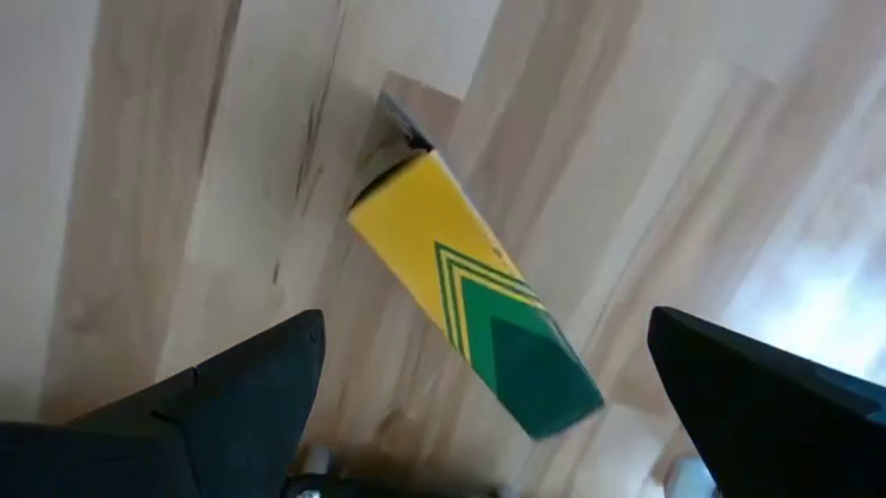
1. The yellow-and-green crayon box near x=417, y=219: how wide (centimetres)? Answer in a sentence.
For the yellow-and-green crayon box near x=417, y=219, the width is 2.8 centimetres.
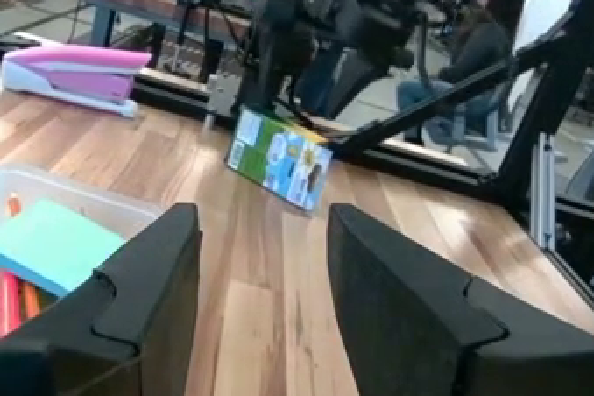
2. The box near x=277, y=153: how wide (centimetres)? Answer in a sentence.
For the box near x=277, y=153, the width is 7.0 centimetres.
